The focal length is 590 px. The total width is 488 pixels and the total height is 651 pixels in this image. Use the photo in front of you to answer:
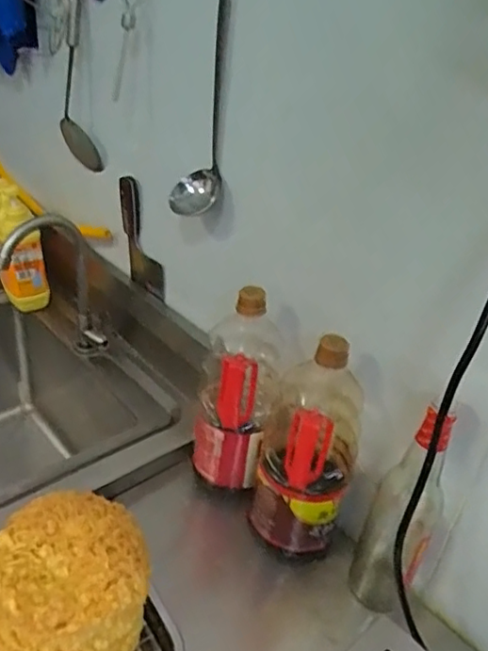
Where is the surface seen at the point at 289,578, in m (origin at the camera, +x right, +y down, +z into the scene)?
(0.060, 0.333, 0.778)

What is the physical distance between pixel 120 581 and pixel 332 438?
27.2 centimetres

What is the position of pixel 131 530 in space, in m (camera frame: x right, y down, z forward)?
(-0.110, 0.201, 0.576)

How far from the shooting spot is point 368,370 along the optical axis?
26.58 inches

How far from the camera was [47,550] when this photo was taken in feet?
1.826

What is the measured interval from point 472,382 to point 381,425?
0.150 meters

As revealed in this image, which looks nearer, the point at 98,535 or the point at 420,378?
the point at 98,535

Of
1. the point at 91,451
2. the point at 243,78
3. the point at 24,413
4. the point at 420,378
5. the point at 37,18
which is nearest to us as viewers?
the point at 420,378

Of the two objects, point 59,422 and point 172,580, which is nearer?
point 172,580

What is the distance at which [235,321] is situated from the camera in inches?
30.30

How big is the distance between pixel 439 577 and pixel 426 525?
0.340 ft

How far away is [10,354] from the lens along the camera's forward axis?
122.4cm

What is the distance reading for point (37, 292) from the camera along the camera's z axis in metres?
1.135

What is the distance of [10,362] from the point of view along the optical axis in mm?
1234

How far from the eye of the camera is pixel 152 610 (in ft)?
2.072

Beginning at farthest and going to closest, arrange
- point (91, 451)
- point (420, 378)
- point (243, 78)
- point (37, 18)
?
point (37, 18) → point (91, 451) → point (243, 78) → point (420, 378)

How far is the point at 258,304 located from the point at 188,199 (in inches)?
7.61

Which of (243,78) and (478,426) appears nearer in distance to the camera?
(478,426)

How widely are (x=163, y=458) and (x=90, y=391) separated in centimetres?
48.8

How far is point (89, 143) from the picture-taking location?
1030 mm

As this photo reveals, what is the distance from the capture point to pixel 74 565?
55.2cm

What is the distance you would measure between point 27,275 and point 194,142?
399 millimetres

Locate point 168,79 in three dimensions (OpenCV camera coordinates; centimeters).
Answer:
(-11.3, -36.8, 87.2)
